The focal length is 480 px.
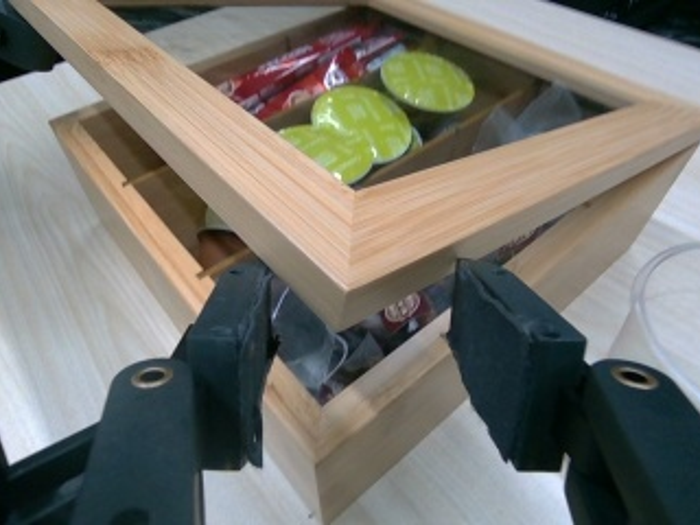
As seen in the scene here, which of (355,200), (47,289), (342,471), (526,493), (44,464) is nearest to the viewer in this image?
(44,464)

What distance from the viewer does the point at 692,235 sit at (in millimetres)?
294

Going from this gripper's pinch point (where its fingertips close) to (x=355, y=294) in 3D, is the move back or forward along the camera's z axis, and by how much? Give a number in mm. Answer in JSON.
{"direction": "back", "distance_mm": 26}

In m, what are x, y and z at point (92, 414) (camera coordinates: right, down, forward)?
(-0.119, 0.070, 0.212)

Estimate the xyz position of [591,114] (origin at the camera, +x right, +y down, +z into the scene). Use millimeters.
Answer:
(115, -71, 233)

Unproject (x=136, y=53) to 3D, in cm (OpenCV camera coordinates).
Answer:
(-8.0, -7.9, 17.3)

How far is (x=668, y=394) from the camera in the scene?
0.065 meters

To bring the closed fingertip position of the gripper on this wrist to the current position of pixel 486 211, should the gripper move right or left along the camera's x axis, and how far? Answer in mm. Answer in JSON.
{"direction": "right", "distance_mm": 31}

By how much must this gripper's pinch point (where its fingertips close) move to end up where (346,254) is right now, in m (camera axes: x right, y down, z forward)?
(-0.003, -0.008, -0.021)

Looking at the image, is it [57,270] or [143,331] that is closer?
[143,331]

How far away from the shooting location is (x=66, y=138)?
22.9 cm

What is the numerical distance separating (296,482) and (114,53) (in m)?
0.172

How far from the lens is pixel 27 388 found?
219 millimetres

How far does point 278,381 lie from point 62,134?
183 mm

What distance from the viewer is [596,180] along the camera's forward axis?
0.542ft

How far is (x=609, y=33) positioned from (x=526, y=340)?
0.517 metres

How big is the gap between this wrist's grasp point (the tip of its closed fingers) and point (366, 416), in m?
0.045

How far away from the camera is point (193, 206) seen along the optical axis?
234 millimetres

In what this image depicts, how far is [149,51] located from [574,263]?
0.188m

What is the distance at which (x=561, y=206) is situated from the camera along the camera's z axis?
0.152m

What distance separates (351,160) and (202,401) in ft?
0.500

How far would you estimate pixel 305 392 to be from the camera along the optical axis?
142 millimetres

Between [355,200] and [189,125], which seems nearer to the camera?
[355,200]

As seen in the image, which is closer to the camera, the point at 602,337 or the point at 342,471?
the point at 342,471

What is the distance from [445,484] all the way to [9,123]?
0.414m

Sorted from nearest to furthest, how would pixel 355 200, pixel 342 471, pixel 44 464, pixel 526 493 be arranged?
pixel 44 464 → pixel 355 200 → pixel 342 471 → pixel 526 493

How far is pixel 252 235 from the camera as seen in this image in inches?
4.14
